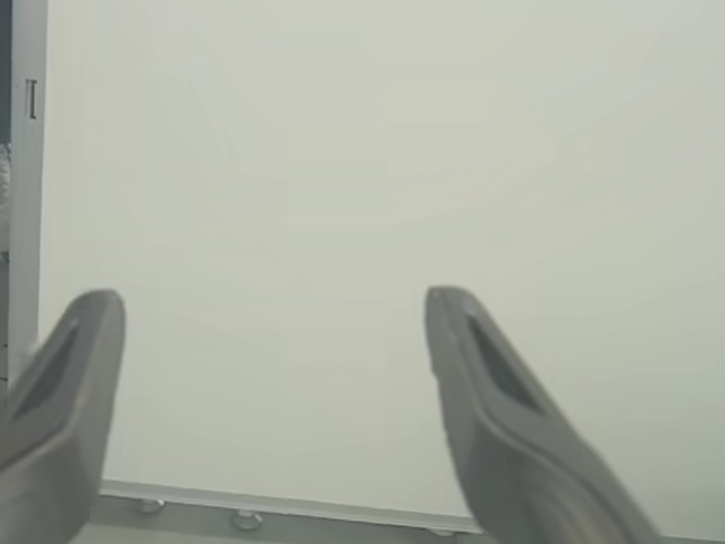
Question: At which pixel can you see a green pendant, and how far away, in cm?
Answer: not in frame

Question: depth from camera for the spot at <648, 397>
Answer: 84.2 centimeters

